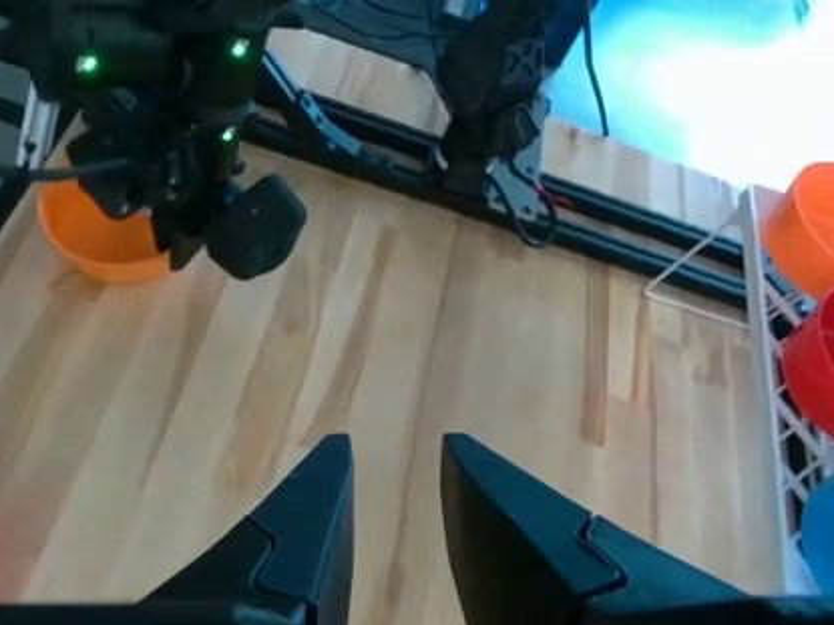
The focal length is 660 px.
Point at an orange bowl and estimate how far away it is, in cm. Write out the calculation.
Location: (103, 244)
Opposite edges: (38, 210), (169, 268)
Size in the image = sqrt((169 - 38)^2 + (268 - 210)^2) = 143 px
Actual size ≈ 10.9 cm
Distance from the camera = focal length * actual size / size in the image = 660 * 10.9 / 143 = 50.3 cm
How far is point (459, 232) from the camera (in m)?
0.643
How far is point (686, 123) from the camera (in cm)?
228.6
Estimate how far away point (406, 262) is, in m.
0.611
